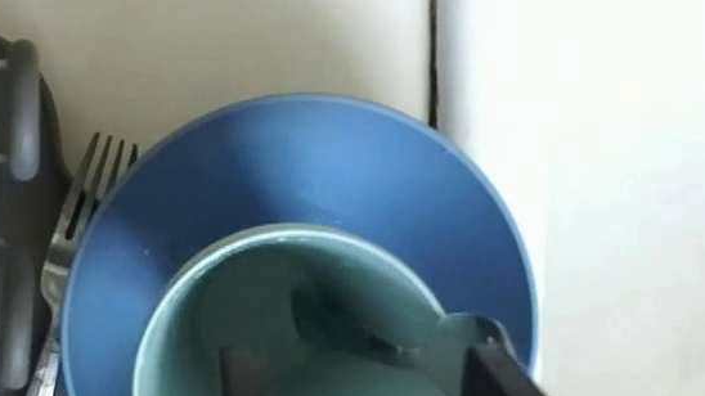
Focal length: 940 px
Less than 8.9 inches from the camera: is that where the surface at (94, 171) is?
No.
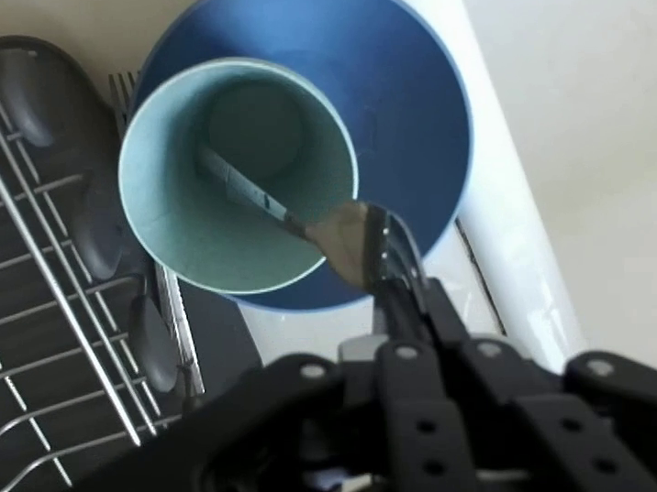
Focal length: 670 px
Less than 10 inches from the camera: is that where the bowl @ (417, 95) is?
No.
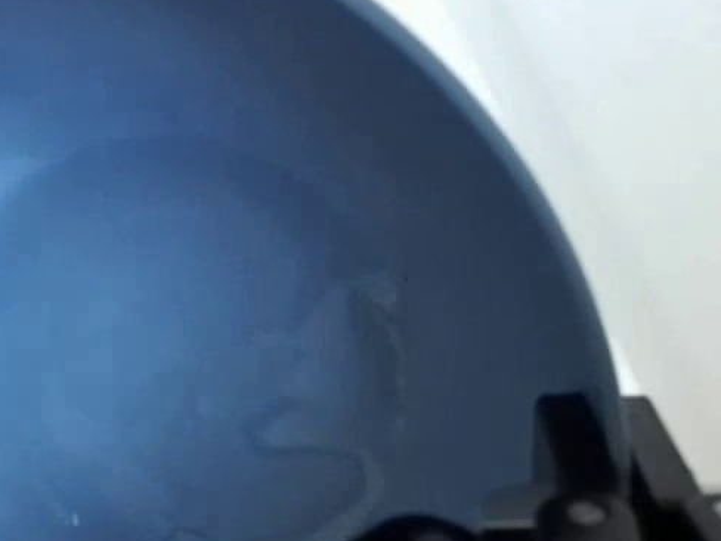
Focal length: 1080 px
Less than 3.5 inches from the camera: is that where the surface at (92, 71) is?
No.
